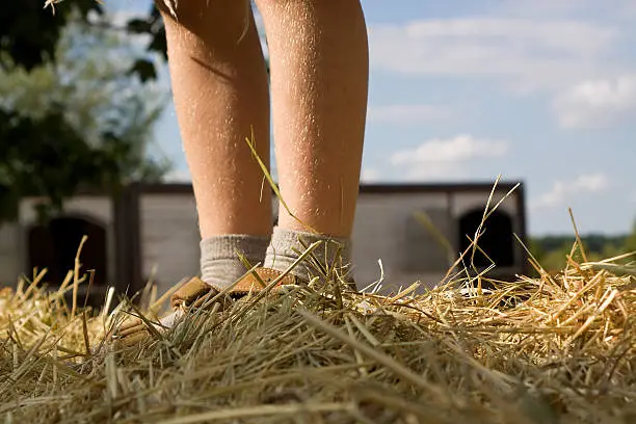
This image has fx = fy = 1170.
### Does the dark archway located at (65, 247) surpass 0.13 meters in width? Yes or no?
Yes.

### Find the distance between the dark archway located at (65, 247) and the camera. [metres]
4.75

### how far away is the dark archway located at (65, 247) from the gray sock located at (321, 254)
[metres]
3.93

